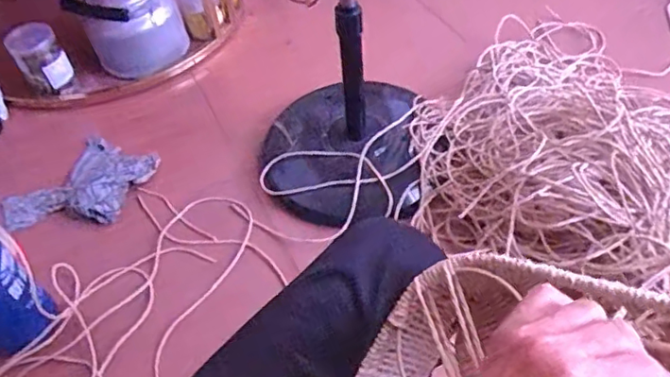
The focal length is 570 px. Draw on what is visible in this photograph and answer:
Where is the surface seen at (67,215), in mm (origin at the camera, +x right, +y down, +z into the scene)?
(-482, 49, 1035)

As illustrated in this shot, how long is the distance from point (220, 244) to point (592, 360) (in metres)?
0.783

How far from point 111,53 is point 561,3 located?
4.521ft

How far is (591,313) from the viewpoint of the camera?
0.324 m

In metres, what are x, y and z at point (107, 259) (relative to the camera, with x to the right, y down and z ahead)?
(-0.391, 0.121, 0.987)

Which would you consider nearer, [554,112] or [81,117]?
[554,112]

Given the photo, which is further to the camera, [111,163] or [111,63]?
[111,63]

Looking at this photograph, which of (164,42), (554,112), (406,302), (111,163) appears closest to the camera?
(406,302)

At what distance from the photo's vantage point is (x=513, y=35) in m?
1.225

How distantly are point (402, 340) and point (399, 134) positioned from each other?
65.3 centimetres

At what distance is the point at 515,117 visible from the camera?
0.987 meters

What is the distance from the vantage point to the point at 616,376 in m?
0.287

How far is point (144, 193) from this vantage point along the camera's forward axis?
1069mm

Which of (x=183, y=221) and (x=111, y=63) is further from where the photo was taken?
(x=111, y=63)

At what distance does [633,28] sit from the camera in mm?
1674

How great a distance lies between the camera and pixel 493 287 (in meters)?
0.487

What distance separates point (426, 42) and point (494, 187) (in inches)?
41.82

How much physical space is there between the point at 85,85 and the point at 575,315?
1141mm

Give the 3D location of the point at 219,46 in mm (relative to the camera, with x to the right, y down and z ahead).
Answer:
(-266, -327, 1312)

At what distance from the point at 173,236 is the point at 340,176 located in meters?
0.312

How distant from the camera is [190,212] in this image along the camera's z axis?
104.0 cm

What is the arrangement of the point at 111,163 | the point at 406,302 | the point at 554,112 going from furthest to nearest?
the point at 111,163, the point at 554,112, the point at 406,302

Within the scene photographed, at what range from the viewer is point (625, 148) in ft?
2.849
